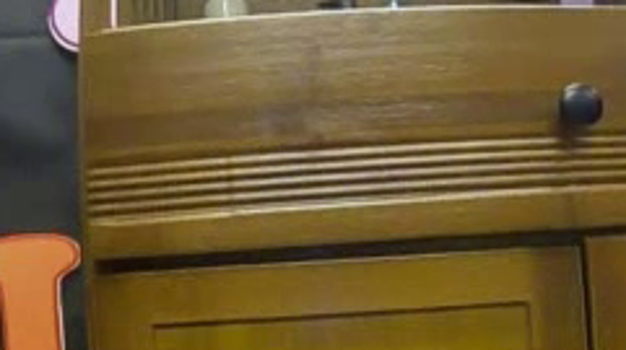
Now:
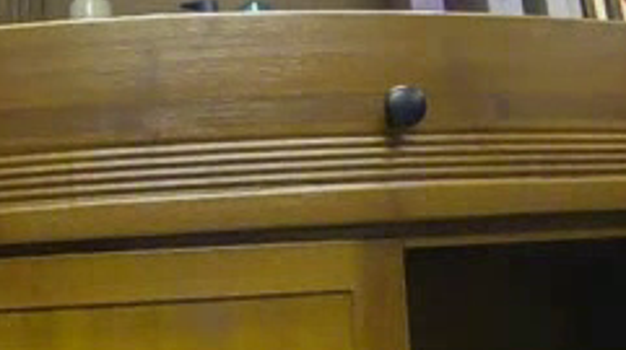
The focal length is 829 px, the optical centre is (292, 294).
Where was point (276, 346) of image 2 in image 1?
out of view
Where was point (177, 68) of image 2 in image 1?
[340, 67]
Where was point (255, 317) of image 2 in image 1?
[427, 330]
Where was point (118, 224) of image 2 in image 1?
[281, 232]
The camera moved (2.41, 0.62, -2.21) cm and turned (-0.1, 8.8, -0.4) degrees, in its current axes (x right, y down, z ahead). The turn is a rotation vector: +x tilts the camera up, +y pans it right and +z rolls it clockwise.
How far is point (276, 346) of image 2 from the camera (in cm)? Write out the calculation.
In image 1: out of view, so can't triangulate
Depth by eye: about 46.2 cm
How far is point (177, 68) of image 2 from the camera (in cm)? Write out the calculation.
In image 1: (340, 67)
Lens distortion: too large to triangulate
Depth by eye: about 45.8 cm
